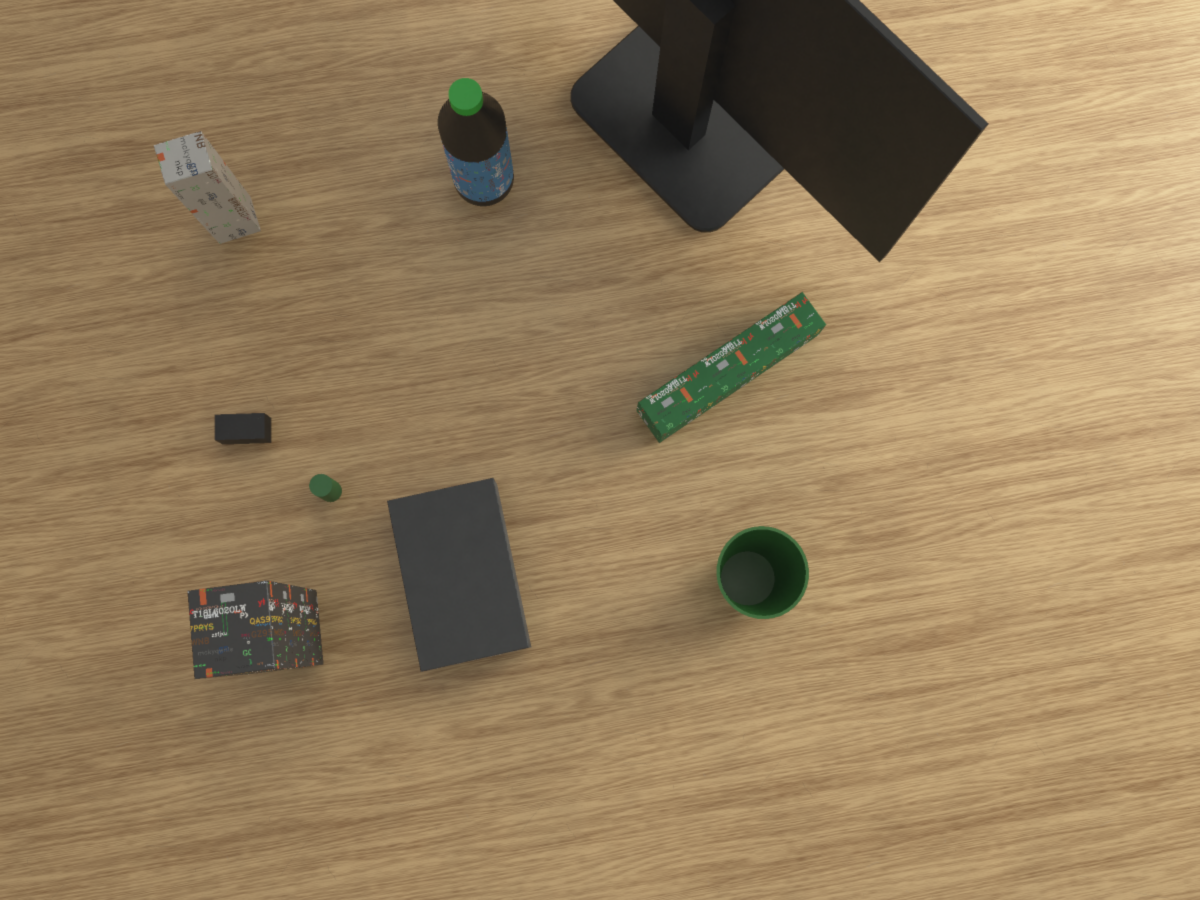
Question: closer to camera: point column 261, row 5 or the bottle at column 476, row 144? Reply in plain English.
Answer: Looking at point column 261, row 5 and the bottle at column 476, row 144, what sits nearer the lens is the bottle at column 476, row 144.

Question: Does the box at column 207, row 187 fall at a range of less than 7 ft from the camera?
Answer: yes

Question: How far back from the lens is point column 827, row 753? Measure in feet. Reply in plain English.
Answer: Relative to the camera, point column 827, row 753 sits at a depth of 4.0 ft.

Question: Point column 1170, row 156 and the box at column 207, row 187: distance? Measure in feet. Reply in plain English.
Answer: The 3D distance between point column 1170, row 156 and the box at column 207, row 187 comes to 3.2 ft.

